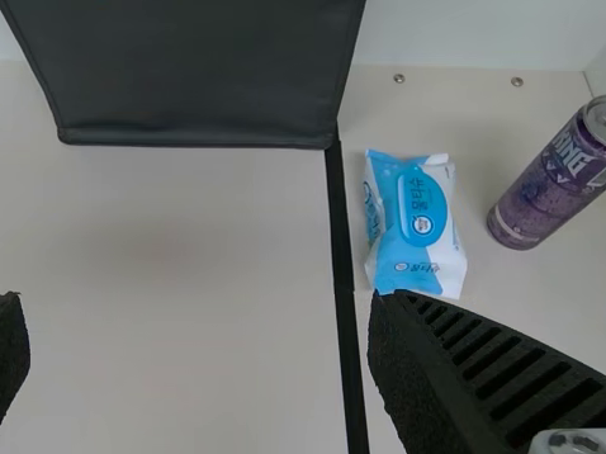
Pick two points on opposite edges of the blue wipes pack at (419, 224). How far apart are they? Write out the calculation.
Actual size ≈ 7.9 cm
Edges: (367, 225), (455, 224)
Size in pixels = √((455 − 367)² + (225 − 224)²) = 88 px
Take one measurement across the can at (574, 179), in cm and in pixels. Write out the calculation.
Actual size ≈ 5.8 cm
Edges: (545, 147), (593, 201)
Size in pixels = √((593 − 545)² + (201 − 147)²) = 72 px
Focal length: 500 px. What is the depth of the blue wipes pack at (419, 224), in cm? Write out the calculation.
Distance from the camera = focal length × actual size / size in pixels = 500 × 7.9 / 88 = 44.9 cm
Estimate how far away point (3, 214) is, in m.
0.499
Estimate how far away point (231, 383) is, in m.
0.434
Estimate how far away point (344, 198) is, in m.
0.518
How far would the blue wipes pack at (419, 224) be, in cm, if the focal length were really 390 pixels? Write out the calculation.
Distance from the camera = focal length × actual size / size in pixels = 390 × 7.9 / 88 = 35.0 cm
